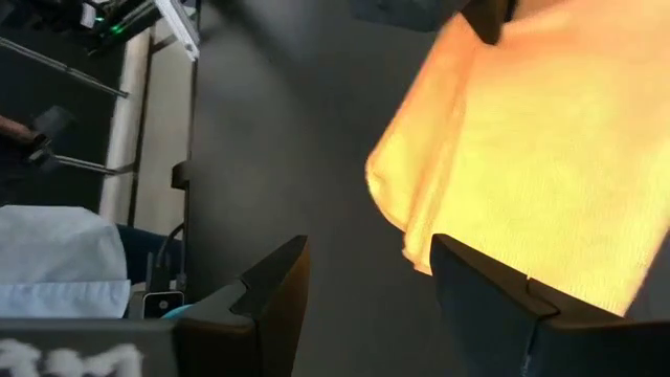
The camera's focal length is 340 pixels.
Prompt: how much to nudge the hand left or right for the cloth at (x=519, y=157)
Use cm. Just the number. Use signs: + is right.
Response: +10.7

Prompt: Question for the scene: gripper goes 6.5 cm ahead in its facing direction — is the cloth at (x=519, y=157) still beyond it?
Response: yes

